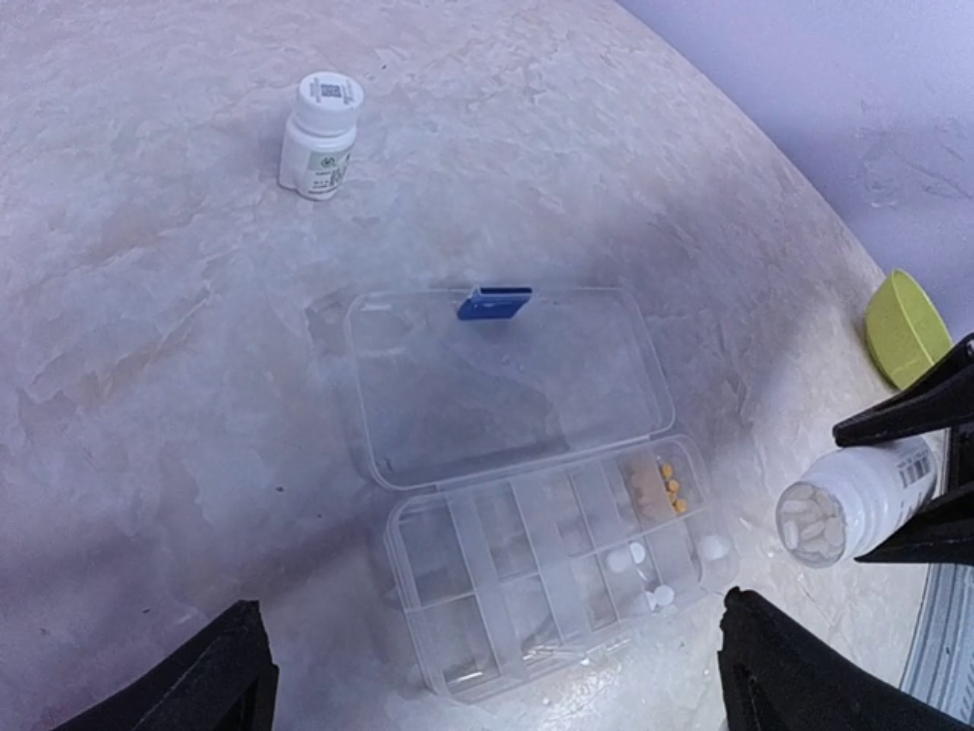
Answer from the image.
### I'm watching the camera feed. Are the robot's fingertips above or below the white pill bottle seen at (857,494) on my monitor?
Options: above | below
below

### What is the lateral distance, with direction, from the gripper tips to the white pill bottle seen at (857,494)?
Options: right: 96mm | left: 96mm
right: 96mm

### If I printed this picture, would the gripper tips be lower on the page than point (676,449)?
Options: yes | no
yes

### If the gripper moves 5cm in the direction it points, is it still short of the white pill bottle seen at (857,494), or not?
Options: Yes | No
No

